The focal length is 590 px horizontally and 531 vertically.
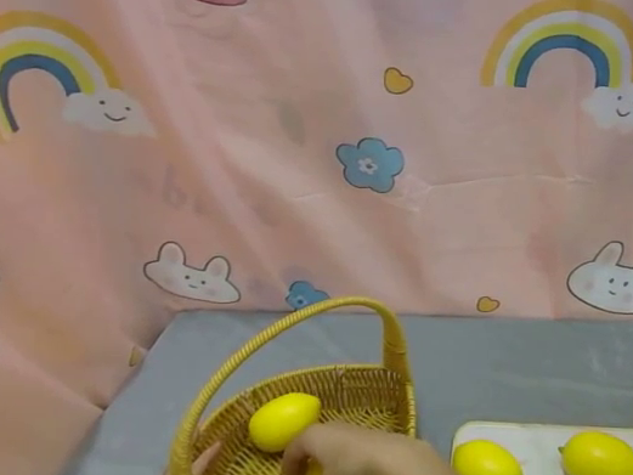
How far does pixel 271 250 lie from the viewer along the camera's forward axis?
2.661 ft

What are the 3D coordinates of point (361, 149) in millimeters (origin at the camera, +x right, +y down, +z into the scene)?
(52, -113, 687)

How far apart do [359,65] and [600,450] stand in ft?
1.667

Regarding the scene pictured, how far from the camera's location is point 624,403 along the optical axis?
625 millimetres

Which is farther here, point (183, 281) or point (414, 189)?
point (183, 281)

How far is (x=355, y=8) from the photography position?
1.979 feet

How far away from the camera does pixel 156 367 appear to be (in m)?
0.825

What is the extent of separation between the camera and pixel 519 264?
0.741m

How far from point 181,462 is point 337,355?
1.057 feet

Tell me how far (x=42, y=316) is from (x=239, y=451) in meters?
0.249

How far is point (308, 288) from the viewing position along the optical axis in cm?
84.4

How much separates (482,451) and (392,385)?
5.09 inches

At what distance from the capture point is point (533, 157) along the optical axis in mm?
663

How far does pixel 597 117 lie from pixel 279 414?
497mm

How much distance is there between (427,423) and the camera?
670 mm

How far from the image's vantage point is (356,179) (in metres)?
0.715

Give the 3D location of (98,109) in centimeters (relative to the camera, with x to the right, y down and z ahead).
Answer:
(-23.4, -16.0, 72.9)

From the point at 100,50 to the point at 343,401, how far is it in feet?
1.636

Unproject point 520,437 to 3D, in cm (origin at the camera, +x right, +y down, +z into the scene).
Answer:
(21.4, 23.7, 60.9)
